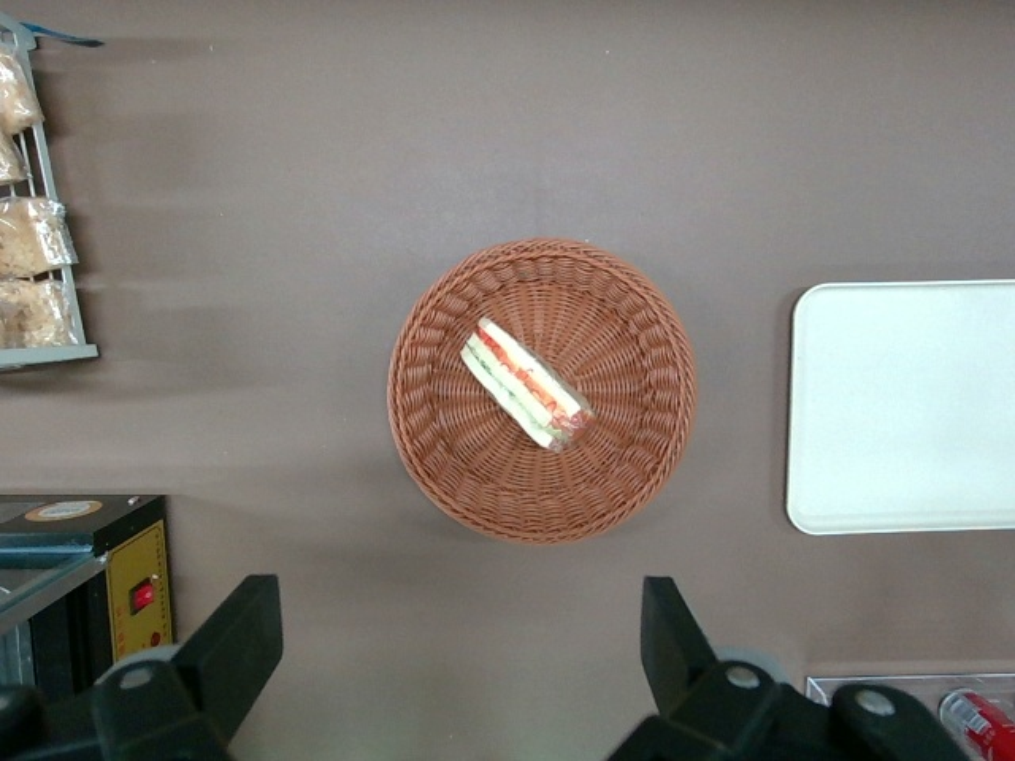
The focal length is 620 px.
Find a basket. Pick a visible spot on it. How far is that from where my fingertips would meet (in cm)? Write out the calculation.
Where the fingertips would meet: at (466, 585), depth ≈ 16.3 cm
Basket: at (565, 297), depth ≈ 61.2 cm
Ahead = object depth − fingertip depth = 61.2 − 16.3 = 44.9 cm
Right of the fingertips ≈ 6.5 cm
Down from the fingertips ≈ -14.3 cm
Straight-line distance = √(ahead² + right² + down²) = √(44.9² + 6.5² + (-14.3)²) = 47.6 cm
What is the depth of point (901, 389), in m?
0.643
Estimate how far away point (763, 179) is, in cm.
61.5
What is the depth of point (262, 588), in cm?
13.8
